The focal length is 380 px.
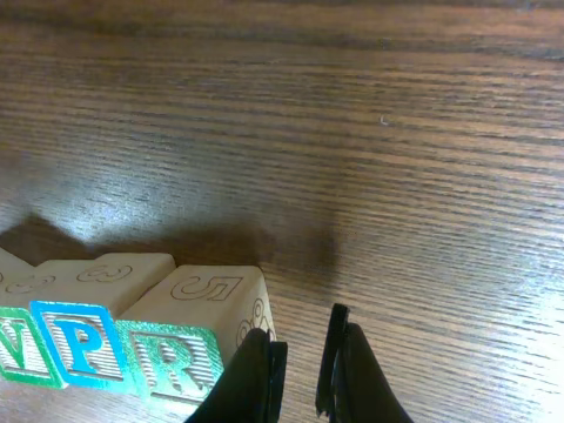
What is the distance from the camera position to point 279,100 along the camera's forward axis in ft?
0.311

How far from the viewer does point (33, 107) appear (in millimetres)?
121

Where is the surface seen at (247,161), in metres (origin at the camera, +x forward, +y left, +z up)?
(0.104, 0.009, 0.014)

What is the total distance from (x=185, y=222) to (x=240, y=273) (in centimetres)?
2.4

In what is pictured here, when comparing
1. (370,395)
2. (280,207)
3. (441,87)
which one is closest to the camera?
(370,395)

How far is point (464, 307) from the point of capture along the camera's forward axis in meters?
0.098

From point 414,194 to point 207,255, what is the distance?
0.064 metres

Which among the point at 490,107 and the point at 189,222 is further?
the point at 189,222

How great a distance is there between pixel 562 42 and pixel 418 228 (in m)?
0.047

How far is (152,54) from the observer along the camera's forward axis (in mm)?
101

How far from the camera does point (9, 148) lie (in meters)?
0.131

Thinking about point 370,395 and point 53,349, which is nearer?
point 370,395

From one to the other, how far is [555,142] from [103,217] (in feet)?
0.420

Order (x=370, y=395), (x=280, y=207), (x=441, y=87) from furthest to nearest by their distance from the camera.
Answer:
(x=280, y=207) → (x=441, y=87) → (x=370, y=395)

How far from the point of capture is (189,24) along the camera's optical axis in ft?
0.312

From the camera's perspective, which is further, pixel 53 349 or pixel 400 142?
pixel 53 349

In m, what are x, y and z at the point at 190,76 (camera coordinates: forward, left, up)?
(0.100, 0.024, 0.036)

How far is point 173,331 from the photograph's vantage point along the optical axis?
92 millimetres

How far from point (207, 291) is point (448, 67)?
3.17 inches

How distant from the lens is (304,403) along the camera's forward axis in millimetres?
129

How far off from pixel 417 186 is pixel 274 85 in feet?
0.140

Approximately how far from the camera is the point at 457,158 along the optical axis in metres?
0.086

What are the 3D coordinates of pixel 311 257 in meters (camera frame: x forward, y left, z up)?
(0.108, -0.008, -0.013)
